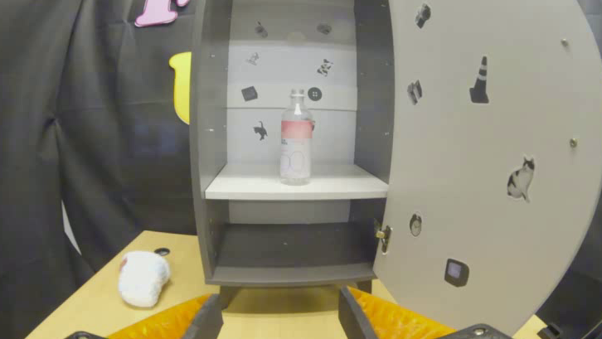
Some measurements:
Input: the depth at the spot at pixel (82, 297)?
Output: Its depth is about 44 centimeters.
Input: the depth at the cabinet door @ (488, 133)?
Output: Its depth is about 24 centimeters.
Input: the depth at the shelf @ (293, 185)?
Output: Its depth is about 54 centimeters.
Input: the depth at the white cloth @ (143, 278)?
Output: Its depth is about 50 centimeters.
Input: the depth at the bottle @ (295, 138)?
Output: Its depth is about 52 centimeters.
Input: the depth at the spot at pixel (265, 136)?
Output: Its depth is about 74 centimeters.
